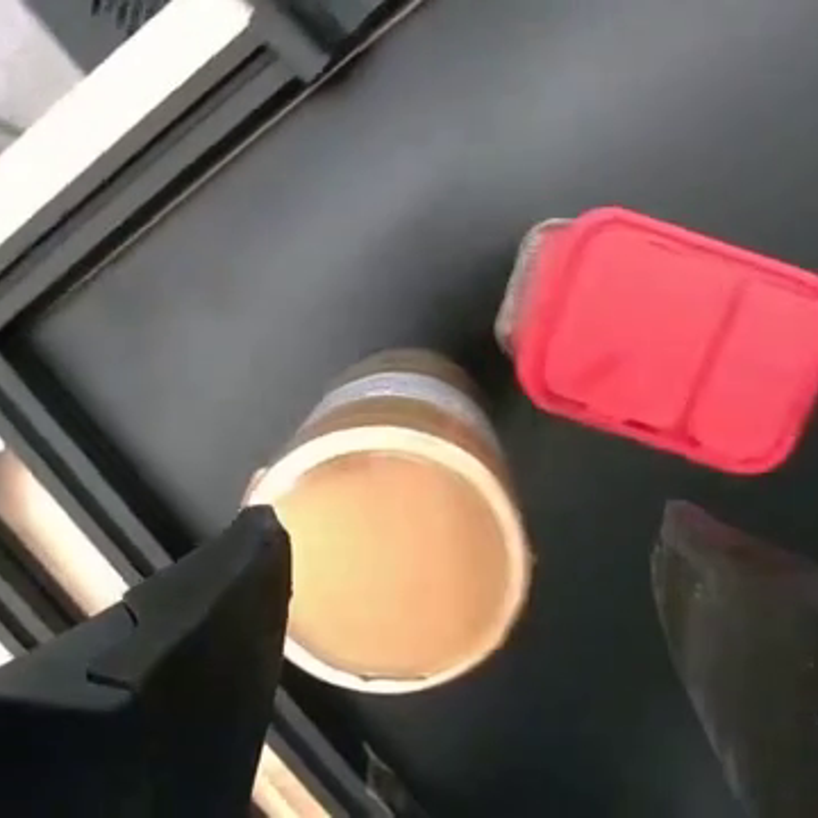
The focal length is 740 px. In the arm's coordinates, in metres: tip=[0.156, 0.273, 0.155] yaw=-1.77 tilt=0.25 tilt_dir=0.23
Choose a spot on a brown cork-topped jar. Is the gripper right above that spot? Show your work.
Brown cork-topped jar: at (396, 546)
Going straight down, the gripper lands at: (474, 485)
Gap right in the picture: about -0.016 m
Gap up in the picture: about -0.015 m
Picture right, in the arm's axes = (cos(yaw), sin(yaw)) = (cos(-1.77), sin(-1.77)) = (-0.198, -0.980)
Picture up, in the arm's axes = (-sin(yaw), cos(yaw)) = (0.980, -0.198)
Move = gap right * picture right + gap up * picture up = -0.016 * (-0.198, -0.980) + (-0.015) * (0.980, -0.198) = (-0.012, 0.019) m
Goal = tip + move = (0.156, 0.273) + (-0.012, 0.019) = (0.144, 0.292) m
Length of the move = sqrt((-0.012)^2 + 0.019^2) = 0.022 m
Lined up (within 0.02 m)? 0.022 >= 0.02, so no
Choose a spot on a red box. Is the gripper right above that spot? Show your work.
Red box: at (680, 341)
Going straight down, the gripper lands at: (474, 485)
Gap right in the picture: about 0.047 m
Gap up in the picture: about 0.028 m
Picture right, in the arm's axes = (cos(yaw), sin(yaw)) = (cos(-1.77), sin(-1.77)) = (-0.198, -0.980)
Picture up, in the arm's axes = (-sin(yaw), cos(yaw)) = (0.980, -0.198)
Move = gap right * picture right + gap up * picture up = 0.047 * (-0.198, -0.980) + 0.028 * (0.980, -0.198) = (0.018, -0.052) m
Goal = tip + move = (0.156, 0.273) + (0.018, -0.052) = (0.174, 0.221) m
Length of the move = sqrt(0.018^2 + (-0.052)^2) = 0.055 m
Lined up (within 0.02 m)? 0.055 >= 0.02, so no
